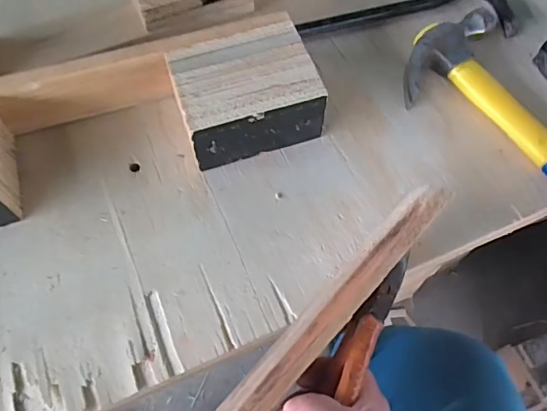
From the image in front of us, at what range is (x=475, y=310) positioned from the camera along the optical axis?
1051mm

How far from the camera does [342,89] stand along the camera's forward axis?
48.7 centimetres

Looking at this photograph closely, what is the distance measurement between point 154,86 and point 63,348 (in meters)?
0.237

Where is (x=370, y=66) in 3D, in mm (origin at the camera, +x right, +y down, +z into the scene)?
(101, -143, 502)

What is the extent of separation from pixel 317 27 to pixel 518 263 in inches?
30.67

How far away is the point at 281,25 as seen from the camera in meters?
0.443

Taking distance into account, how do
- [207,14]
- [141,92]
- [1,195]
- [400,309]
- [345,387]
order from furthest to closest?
[400,309] > [207,14] > [141,92] > [1,195] > [345,387]

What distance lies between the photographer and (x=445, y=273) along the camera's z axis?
106.8 centimetres

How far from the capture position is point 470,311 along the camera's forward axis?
3.448ft

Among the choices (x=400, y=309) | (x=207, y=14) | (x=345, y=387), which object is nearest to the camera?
(x=345, y=387)

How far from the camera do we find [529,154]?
43.4 centimetres

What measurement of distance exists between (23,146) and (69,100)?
6.6cm

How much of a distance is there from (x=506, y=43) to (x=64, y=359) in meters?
0.517

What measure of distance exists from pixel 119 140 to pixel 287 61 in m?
0.178

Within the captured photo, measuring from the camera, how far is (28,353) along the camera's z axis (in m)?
0.373

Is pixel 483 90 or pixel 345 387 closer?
pixel 345 387

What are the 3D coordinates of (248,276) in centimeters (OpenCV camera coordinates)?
(-2.1, 5.8, 39.8)

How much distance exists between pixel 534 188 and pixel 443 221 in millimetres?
93

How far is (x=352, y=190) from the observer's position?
17.05 inches

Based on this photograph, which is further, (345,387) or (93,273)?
(93,273)

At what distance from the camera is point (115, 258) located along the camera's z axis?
0.408m

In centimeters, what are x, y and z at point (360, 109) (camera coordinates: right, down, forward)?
(8.5, -9.4, 47.7)

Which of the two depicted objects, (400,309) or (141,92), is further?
(400,309)
